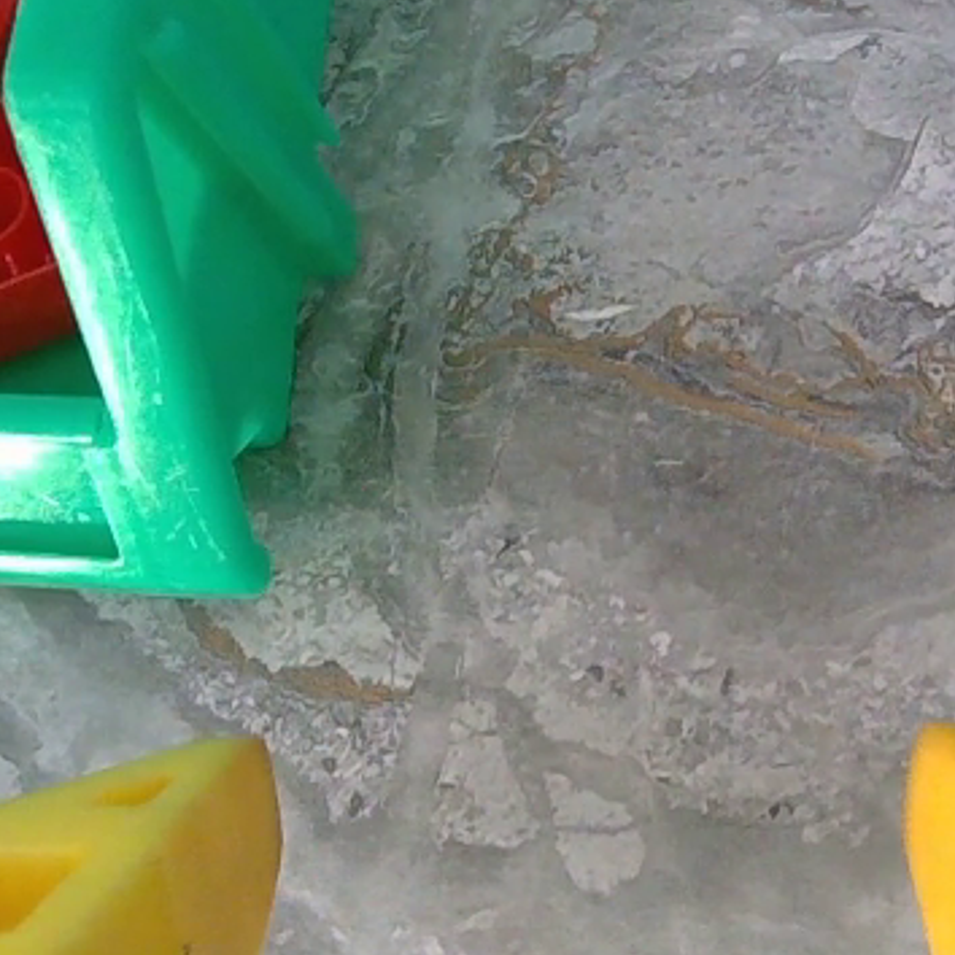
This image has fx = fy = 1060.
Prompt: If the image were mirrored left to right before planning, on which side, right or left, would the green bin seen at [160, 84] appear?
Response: right

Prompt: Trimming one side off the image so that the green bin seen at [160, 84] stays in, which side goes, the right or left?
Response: right

